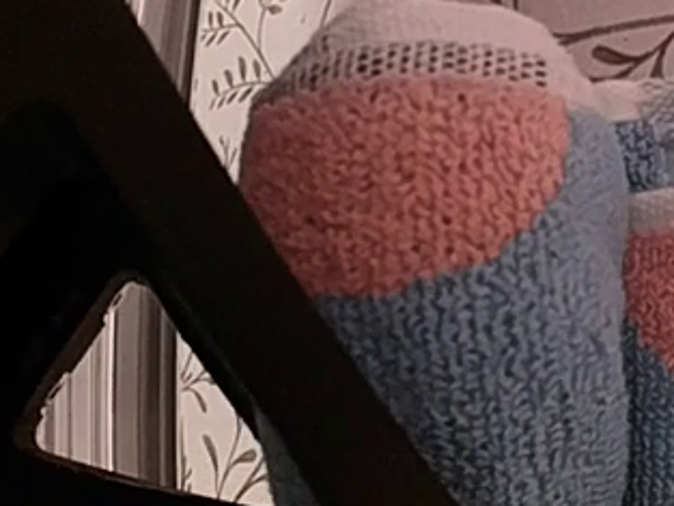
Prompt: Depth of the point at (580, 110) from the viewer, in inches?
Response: About 2.8 in.

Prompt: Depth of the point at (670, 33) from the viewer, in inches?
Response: About 4.0 in.

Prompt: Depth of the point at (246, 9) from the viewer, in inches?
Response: About 7.9 in.

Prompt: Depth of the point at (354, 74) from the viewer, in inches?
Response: About 2.8 in.

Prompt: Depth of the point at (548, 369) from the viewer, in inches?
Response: About 2.6 in.

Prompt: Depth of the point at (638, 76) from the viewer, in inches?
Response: About 4.2 in.

